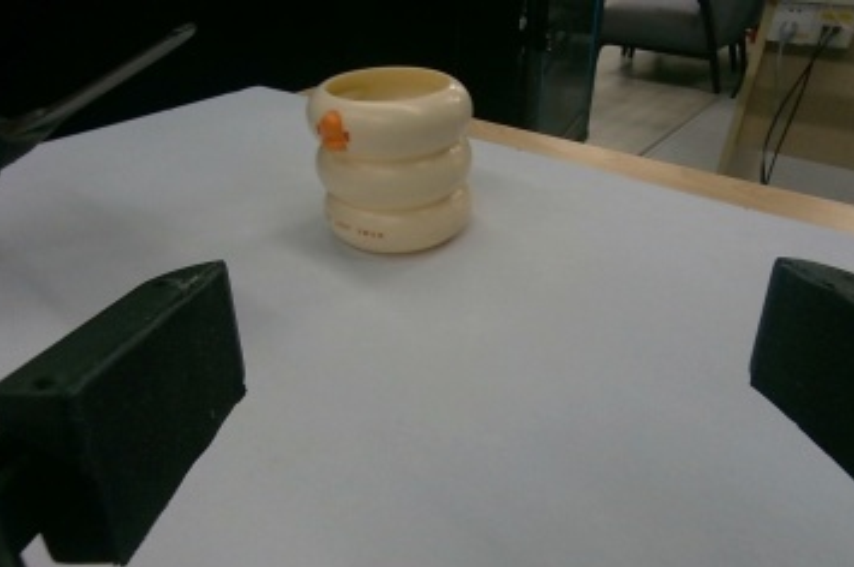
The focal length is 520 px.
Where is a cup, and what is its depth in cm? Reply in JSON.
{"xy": [393, 154], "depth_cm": 30.2}
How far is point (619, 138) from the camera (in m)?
2.440
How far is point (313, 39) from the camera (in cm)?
145.8
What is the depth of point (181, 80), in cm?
122.6
